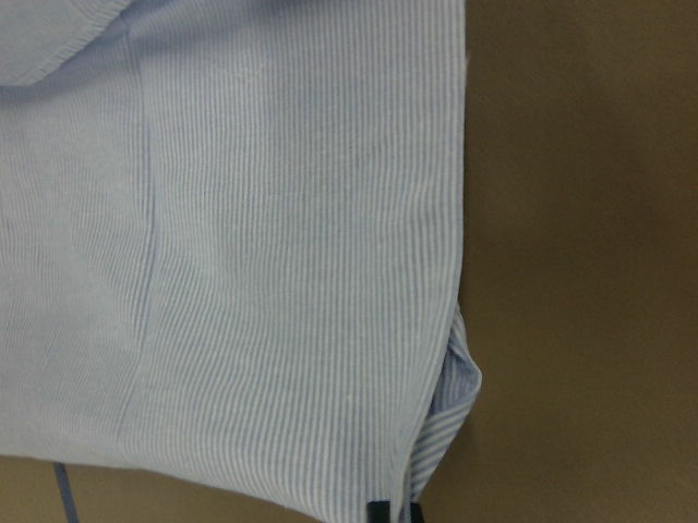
- Compute the depth of the point at (464, 309) in camera coordinates. Write numbers in words.
- twenty-one centimetres
- Compute the depth of the point at (133, 107) in camera coordinates. Write numbers in words.
- twenty-four centimetres
- Compute the depth of the point at (257, 148) in camera coordinates. Write numbers in words.
- twenty-two centimetres
- Compute the depth of the point at (378, 408) in camera coordinates. Write numbers in words.
- twenty centimetres
